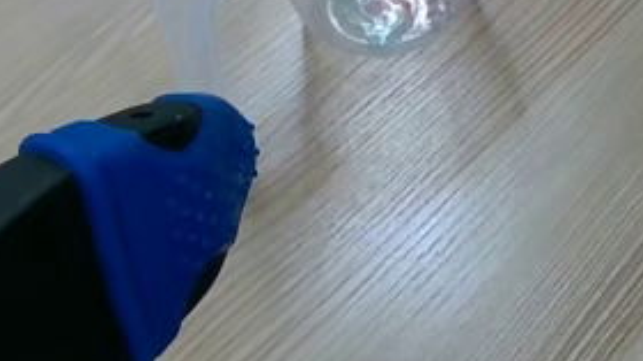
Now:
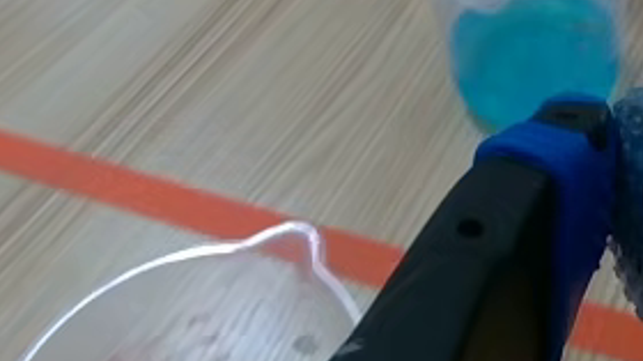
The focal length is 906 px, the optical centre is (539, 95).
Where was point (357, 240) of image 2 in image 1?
out of view
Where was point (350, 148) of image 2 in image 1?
out of view
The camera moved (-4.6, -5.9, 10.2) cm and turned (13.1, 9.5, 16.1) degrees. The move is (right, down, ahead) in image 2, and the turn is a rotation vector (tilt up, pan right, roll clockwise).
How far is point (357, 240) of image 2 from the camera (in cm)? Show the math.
In image 1: out of view, so can't triangulate
Depth by eye ≈ 35.6 cm
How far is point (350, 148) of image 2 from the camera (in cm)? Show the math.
In image 1: out of view, so can't triangulate
Depth by eye ≈ 39.6 cm
